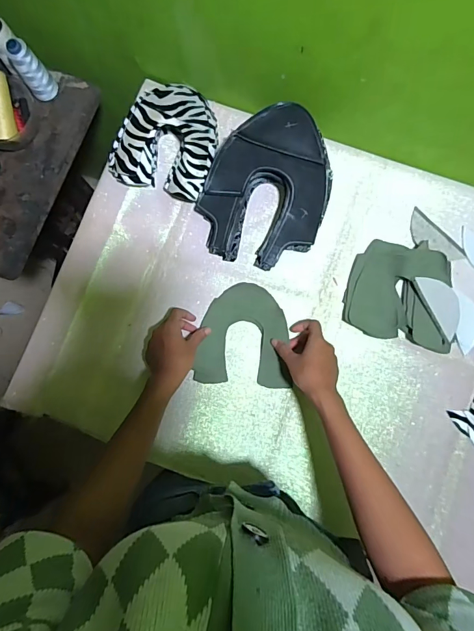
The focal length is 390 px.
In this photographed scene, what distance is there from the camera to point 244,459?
24.87 inches

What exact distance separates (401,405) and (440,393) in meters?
0.062

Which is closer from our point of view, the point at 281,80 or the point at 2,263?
the point at 281,80

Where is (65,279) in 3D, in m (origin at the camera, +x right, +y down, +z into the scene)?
(-0.292, -0.061, 0.641)

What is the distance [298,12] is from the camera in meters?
0.452

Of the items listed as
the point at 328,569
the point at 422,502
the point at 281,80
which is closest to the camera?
the point at 328,569

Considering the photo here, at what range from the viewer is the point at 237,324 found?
639 mm

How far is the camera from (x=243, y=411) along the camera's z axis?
0.637 meters

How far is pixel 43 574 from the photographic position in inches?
11.87

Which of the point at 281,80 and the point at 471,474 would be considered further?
the point at 471,474

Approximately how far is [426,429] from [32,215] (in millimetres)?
748

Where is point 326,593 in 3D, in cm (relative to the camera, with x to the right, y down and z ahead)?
(5.7, 17.8, 26.4)

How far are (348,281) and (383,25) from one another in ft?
1.133

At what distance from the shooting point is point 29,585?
276 millimetres

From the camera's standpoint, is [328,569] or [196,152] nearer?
[328,569]

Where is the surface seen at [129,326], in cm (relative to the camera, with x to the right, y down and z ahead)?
(-18.4, 1.8, 65.1)

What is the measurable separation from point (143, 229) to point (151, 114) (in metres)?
0.183

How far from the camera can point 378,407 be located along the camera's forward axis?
0.634 metres

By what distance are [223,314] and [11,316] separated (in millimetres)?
1150

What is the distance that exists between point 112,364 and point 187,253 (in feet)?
0.751

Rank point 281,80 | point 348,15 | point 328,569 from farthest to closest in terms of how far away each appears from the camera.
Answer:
point 281,80 → point 348,15 → point 328,569

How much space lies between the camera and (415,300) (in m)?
0.625

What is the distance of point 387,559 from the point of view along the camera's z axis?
1.333 ft
